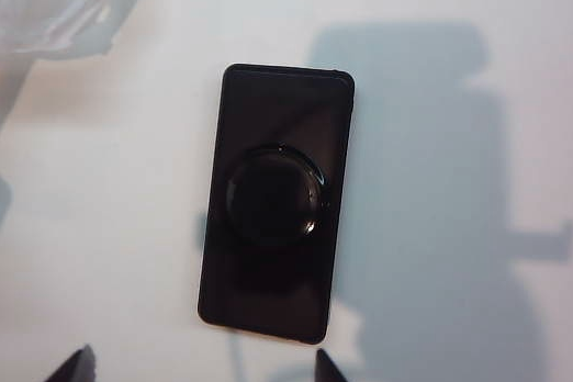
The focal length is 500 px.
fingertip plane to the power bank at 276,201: 147 mm
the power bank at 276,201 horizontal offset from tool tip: right: 20 mm
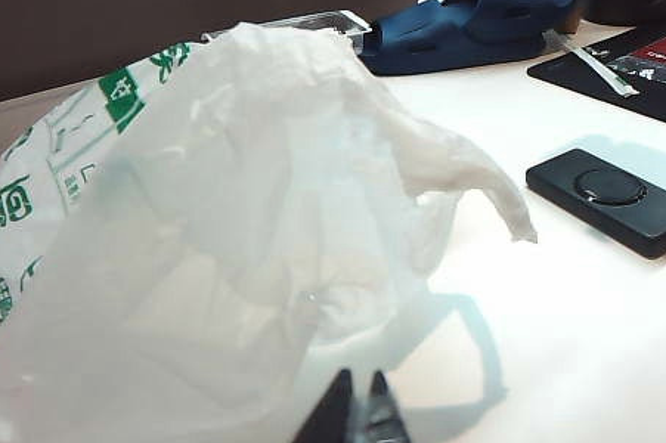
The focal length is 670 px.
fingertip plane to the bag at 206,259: 184 mm
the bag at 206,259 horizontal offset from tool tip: left: 97 mm
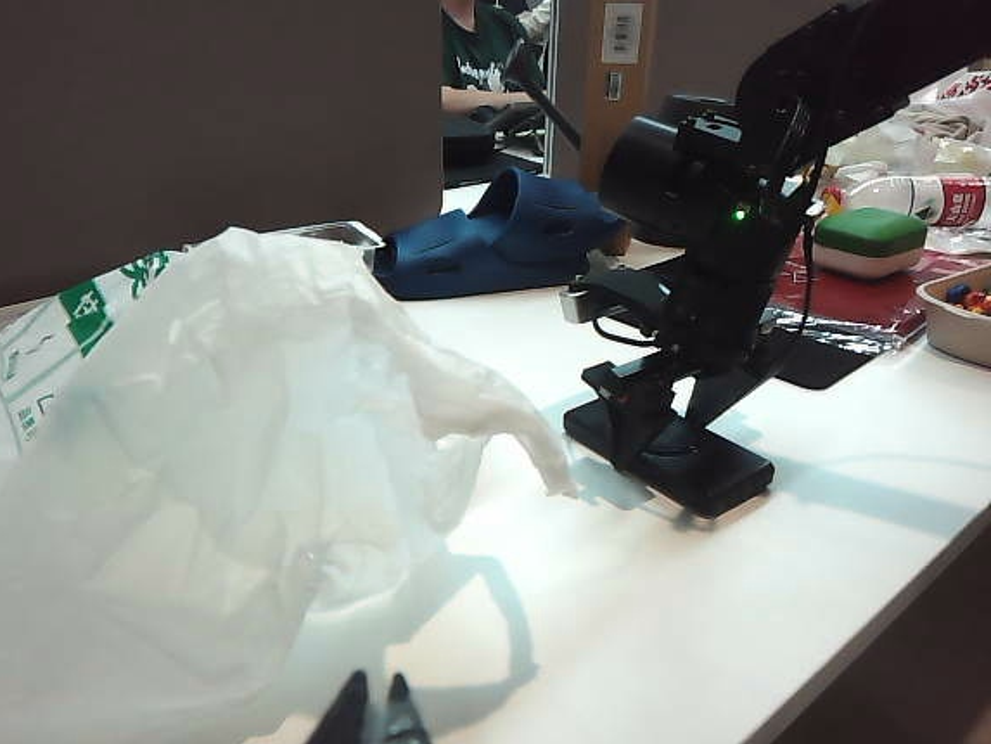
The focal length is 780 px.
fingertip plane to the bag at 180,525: 183 mm
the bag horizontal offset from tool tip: left: 101 mm
